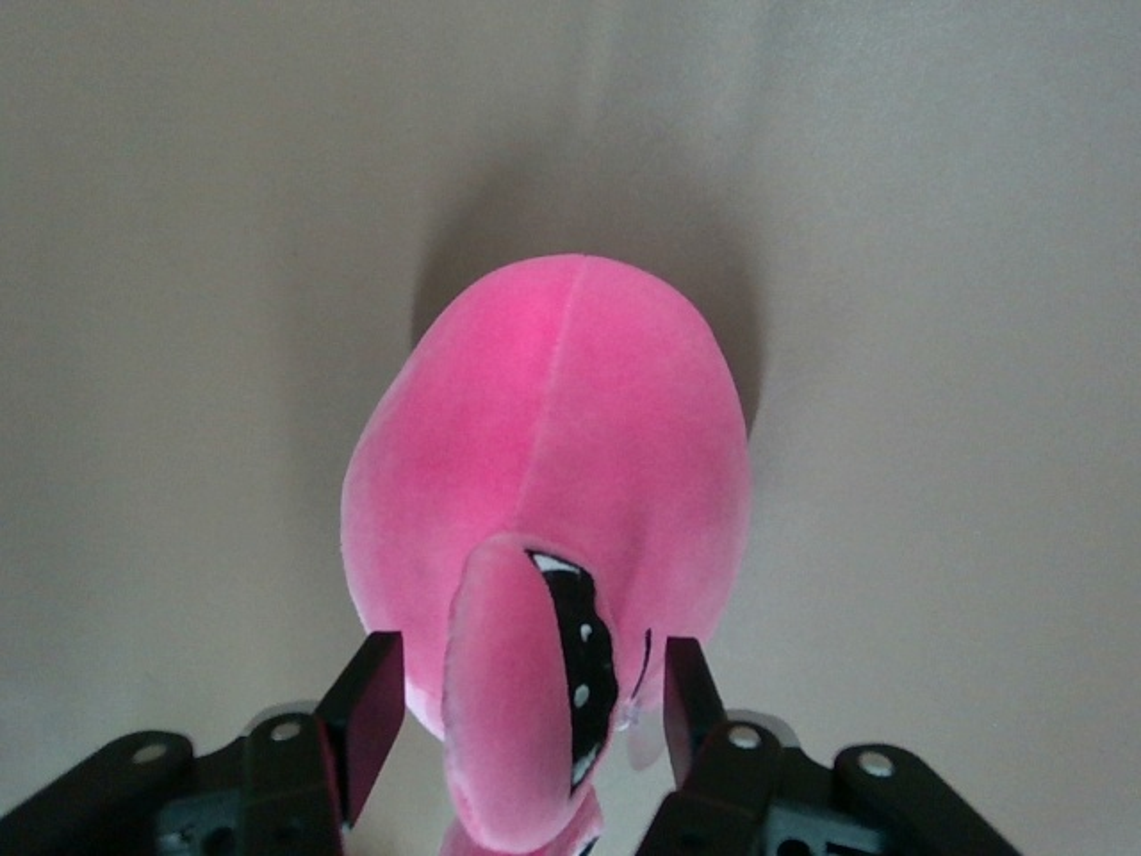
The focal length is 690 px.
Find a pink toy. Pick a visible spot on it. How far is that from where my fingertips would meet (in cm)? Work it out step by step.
Where the fingertips would meet: pixel (532, 696), depth ~ 16.4 cm
Pink toy: pixel (544, 509), depth ~ 15.8 cm
Forward = object depth - fingertip depth = 15.8 - 16.4 = -0.6 cm
Right of the fingertips ~ 0.3 cm
Down from the fingertips ~ -4.6 cm
Distance = sqrt(forward**2 + right**2 + down**2) = sqrt((-0.6)**2 + 0.3**2 + (-4.6)**2) = 4.6 cm
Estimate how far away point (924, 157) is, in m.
0.224
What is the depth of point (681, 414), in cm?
18.0
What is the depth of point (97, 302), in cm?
33.2
